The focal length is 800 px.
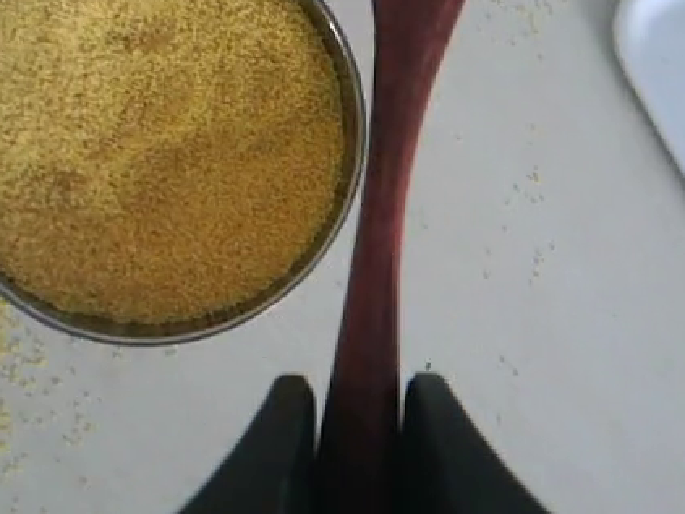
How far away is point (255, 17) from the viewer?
27.4 cm

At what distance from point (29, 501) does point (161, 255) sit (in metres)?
0.12

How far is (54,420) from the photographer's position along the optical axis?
1.045ft

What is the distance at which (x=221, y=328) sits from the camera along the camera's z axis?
26.1cm

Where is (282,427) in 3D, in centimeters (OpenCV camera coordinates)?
(-0.7, 2.1, 9.8)

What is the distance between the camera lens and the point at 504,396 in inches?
13.28

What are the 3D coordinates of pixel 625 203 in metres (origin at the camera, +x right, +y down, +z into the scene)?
(0.123, -0.023, 0.342)

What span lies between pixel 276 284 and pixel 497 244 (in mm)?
108

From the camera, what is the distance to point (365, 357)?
110 millimetres

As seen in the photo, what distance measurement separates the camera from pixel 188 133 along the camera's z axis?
0.917 feet

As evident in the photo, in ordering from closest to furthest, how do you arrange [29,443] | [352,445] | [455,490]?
[455,490]
[352,445]
[29,443]

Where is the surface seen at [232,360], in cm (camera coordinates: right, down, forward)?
(-4.4, 4.2, 32.4)

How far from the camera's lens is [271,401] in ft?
0.35

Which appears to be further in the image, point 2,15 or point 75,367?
point 75,367

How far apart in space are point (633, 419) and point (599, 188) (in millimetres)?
99

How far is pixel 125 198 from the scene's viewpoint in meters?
0.28

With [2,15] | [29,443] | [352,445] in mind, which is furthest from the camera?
[29,443]

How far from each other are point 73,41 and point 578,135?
0.20m

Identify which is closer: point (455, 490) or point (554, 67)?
point (455, 490)

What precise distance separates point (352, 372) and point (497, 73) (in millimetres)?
252

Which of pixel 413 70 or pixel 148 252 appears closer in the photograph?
pixel 413 70

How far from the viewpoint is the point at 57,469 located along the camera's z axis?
0.32m
